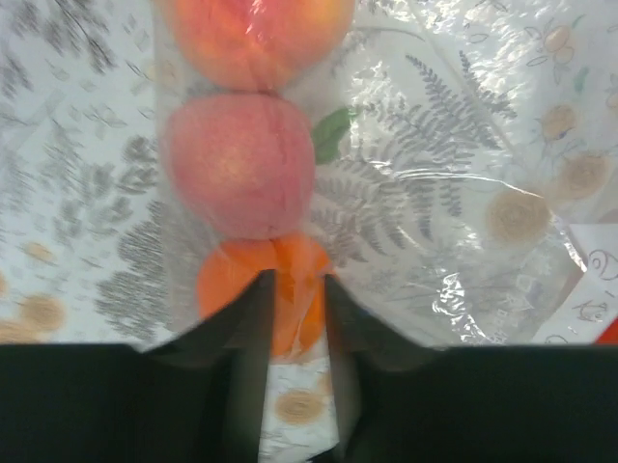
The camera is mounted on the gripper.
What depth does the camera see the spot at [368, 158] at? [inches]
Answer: 8.7
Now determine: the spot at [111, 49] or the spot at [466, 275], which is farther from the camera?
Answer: spot at [466, 275]
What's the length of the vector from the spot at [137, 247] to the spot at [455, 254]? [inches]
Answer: 8.1
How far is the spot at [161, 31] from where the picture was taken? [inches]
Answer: 7.6
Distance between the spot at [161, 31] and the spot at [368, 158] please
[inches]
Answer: 5.1
